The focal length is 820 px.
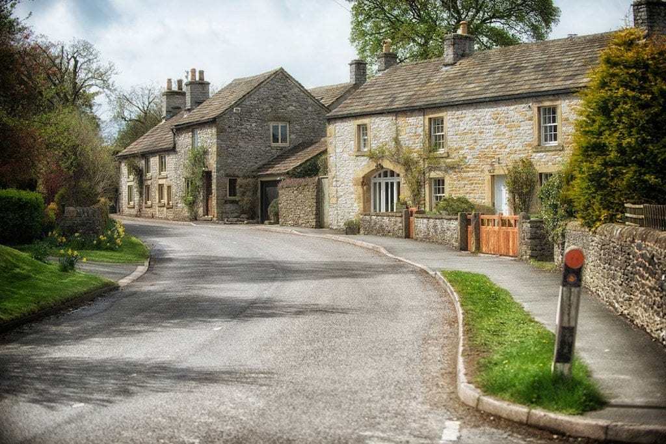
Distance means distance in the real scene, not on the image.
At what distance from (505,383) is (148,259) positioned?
1944cm

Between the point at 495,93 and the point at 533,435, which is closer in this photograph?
the point at 533,435

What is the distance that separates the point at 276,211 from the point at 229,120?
7.33 m

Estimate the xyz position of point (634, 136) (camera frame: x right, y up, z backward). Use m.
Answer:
(5.49, 1.56, -15.02)

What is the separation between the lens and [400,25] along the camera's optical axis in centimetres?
5631

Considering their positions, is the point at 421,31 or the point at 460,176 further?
the point at 421,31

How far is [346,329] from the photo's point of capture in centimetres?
1227

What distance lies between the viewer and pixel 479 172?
3522cm

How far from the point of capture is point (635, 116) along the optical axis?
15.0 metres

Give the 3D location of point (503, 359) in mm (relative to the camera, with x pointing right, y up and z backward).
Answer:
(1885, -1512, -9102)

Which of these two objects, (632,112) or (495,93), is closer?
(632,112)

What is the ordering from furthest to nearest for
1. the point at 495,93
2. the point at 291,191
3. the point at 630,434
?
the point at 291,191 → the point at 495,93 → the point at 630,434

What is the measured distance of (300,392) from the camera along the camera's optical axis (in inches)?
327

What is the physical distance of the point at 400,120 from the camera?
38625 mm

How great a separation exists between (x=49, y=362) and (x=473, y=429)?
5473mm

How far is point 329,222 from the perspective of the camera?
4241 centimetres

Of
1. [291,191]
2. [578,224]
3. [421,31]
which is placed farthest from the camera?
[421,31]

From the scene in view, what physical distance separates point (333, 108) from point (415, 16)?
28.4 ft

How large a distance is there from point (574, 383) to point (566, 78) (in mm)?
27068

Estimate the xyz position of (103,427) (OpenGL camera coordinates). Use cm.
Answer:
(-196, -175, -704)

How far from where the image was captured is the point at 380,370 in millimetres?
9398

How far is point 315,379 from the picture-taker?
8.91 meters

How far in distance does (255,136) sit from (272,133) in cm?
118
